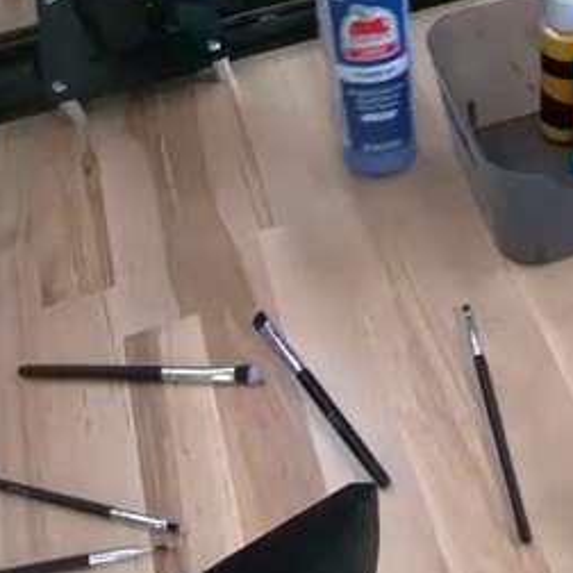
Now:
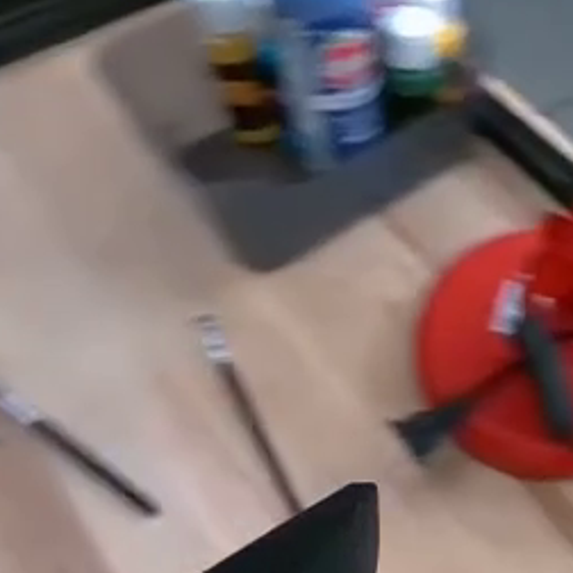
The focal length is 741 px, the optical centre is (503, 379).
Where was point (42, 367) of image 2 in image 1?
[314, 319]
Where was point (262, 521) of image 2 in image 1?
[487, 526]
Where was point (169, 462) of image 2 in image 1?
[408, 440]
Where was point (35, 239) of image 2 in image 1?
[331, 197]
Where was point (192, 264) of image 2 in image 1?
[466, 250]
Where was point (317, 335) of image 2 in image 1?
[572, 348]
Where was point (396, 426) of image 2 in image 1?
out of view
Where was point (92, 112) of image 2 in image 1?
hidden
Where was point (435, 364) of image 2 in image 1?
out of view
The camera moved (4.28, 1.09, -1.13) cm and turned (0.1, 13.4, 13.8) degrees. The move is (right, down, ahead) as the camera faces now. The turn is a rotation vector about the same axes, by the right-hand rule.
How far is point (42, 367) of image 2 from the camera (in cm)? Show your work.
Same point in image 1: (314, 319)
Lens distortion: too large to triangulate
Depth ~ 39.4 cm
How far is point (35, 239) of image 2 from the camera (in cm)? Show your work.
Same point in image 1: (331, 197)
Lens distortion: too large to triangulate
Depth ~ 43.6 cm
